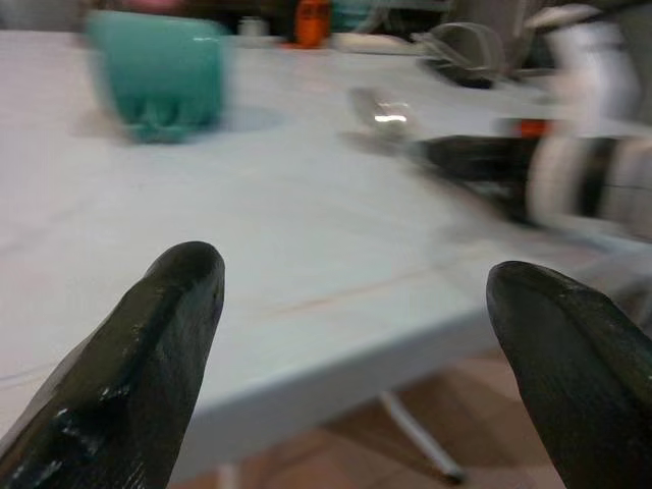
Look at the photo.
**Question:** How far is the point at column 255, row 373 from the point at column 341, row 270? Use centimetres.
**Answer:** about 7.2 cm

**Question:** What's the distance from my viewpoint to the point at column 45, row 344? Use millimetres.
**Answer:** about 152 mm

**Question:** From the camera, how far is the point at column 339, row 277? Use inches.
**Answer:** about 7.9 in

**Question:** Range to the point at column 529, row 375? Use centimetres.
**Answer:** about 8.3 cm

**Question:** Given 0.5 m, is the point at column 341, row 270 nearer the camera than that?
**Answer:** yes

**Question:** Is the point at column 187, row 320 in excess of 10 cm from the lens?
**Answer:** no

